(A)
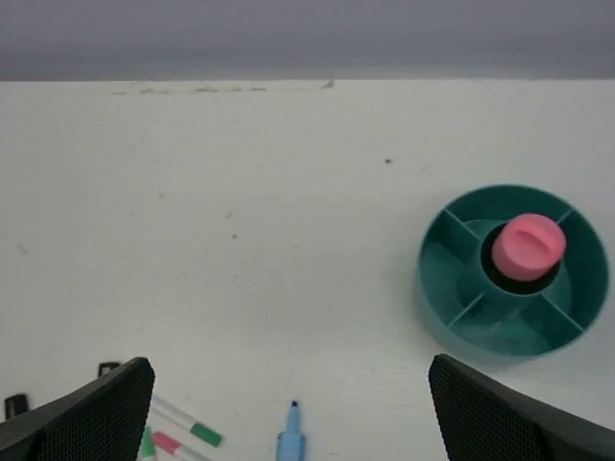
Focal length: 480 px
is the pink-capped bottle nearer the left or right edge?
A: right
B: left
A: right
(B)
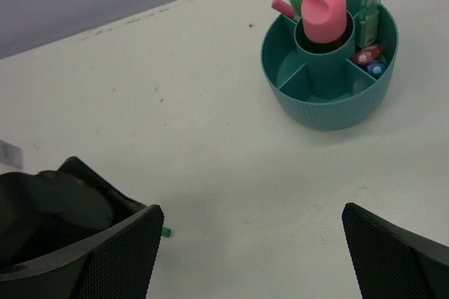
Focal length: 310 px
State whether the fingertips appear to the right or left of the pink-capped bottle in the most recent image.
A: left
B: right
A: left
